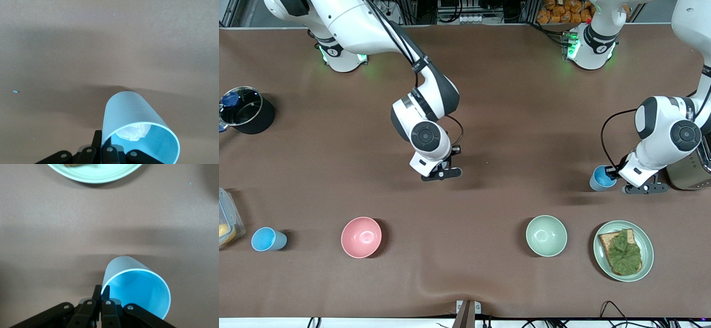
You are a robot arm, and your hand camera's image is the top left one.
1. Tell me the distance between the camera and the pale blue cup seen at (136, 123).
about 0.116 m
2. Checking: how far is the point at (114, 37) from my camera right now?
about 0.191 m
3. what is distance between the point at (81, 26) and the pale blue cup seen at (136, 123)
about 0.142 m
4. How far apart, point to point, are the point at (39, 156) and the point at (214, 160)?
about 0.329 m
